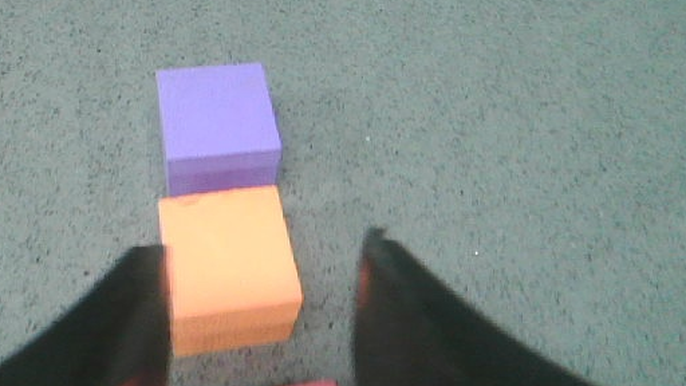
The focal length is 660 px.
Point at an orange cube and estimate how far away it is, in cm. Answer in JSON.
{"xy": [236, 290], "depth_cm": 29.5}
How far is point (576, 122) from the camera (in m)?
0.445
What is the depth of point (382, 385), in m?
0.098
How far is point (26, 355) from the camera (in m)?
0.080
